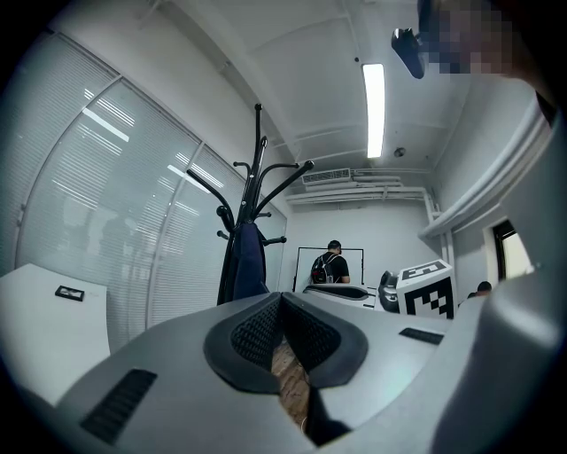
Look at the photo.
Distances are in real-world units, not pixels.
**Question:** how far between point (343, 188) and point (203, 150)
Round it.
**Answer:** 7 feet

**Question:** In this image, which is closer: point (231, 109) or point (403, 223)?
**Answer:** point (231, 109)

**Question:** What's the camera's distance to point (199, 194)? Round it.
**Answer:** 4 feet

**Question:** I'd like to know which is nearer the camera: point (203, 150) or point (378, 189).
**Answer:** point (203, 150)

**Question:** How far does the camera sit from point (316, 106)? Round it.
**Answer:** 5 feet

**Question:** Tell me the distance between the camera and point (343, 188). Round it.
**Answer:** 8 feet

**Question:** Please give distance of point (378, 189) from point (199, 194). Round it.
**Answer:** 9 feet

